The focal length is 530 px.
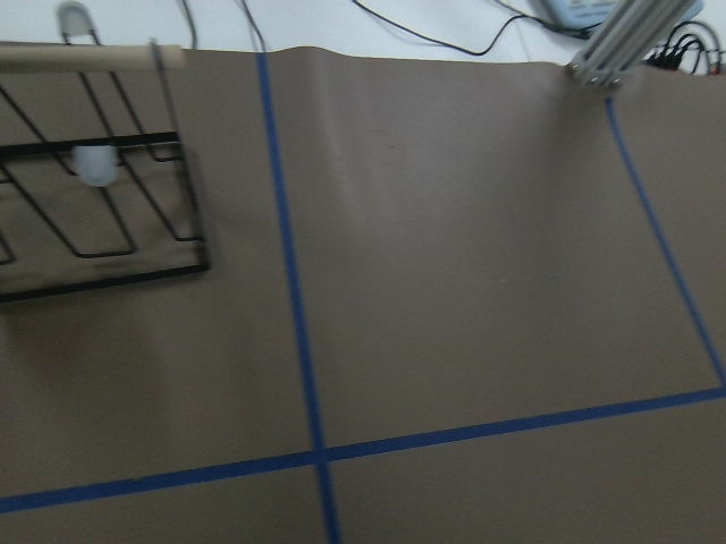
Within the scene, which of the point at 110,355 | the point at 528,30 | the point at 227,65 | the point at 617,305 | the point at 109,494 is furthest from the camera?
the point at 528,30

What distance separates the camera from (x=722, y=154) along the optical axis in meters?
0.545

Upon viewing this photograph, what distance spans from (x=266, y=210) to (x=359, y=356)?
15.4cm

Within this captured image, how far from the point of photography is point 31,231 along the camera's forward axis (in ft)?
1.446

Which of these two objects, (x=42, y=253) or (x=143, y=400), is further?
(x=42, y=253)

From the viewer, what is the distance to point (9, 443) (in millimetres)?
386

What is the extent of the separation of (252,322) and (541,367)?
246 mm

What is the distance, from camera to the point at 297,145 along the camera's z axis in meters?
0.497

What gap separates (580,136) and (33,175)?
51.8 cm

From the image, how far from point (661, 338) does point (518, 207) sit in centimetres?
17.1

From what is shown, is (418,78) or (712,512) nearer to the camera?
(712,512)

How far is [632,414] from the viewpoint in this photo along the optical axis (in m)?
0.439

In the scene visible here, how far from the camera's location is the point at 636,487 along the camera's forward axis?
0.418 meters

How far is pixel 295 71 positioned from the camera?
0.528 m

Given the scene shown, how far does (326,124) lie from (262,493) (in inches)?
13.11

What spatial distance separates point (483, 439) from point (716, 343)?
23.5 cm

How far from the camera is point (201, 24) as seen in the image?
0.638m

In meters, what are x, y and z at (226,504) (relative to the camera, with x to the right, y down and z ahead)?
(-0.100, 0.169, 0.385)

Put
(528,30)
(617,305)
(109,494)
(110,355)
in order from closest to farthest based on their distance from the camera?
(109,494)
(110,355)
(617,305)
(528,30)

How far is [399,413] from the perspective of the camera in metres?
0.421

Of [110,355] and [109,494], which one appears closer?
[109,494]

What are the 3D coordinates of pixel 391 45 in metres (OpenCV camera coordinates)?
(0.036, -0.286, 0.659)

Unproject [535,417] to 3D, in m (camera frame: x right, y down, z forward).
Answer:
(0.142, 0.118, 0.432)
